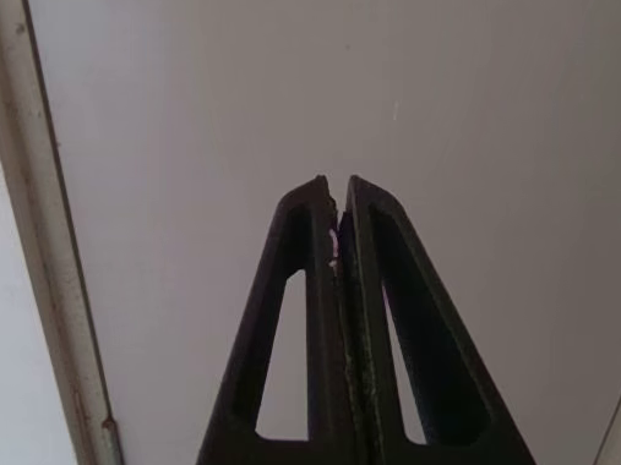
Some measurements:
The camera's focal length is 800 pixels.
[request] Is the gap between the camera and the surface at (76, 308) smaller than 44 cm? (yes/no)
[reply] no
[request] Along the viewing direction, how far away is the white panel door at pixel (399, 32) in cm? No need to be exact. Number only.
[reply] 55
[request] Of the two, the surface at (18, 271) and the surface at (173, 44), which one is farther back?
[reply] surface at (18, 271)
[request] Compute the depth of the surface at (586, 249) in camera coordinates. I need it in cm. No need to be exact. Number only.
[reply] 67
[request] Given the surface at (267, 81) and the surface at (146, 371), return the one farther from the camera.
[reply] surface at (146, 371)
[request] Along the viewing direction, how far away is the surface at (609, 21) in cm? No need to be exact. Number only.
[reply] 55
